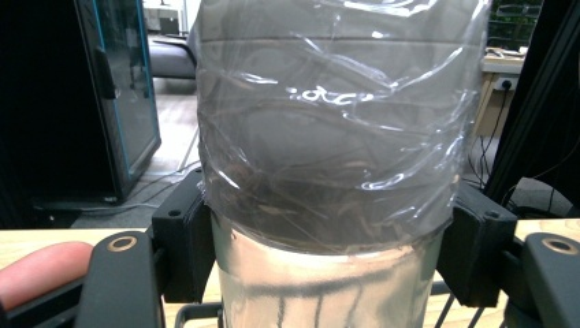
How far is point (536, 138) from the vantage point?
1.17 m

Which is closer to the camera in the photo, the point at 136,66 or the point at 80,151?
the point at 80,151

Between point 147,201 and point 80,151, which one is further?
point 147,201

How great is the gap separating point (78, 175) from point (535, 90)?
1793 mm

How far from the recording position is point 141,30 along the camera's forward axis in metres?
1.47

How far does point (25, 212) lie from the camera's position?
1124 millimetres

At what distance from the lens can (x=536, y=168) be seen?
125.1cm

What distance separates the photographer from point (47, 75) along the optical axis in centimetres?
95.4

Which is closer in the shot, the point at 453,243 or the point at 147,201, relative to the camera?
the point at 453,243

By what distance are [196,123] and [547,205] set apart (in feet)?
7.38

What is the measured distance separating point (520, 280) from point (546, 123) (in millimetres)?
1435

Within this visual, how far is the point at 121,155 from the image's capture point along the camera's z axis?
1.24 meters

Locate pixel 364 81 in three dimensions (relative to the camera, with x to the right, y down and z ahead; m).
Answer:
(0.013, -0.015, 0.053)

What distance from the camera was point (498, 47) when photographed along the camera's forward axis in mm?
1838

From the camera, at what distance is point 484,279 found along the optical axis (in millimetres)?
72

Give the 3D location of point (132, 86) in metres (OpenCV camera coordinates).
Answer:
(-0.739, -0.362, 1.380)

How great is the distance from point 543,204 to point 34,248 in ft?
6.21

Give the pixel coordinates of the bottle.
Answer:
(328, 137)
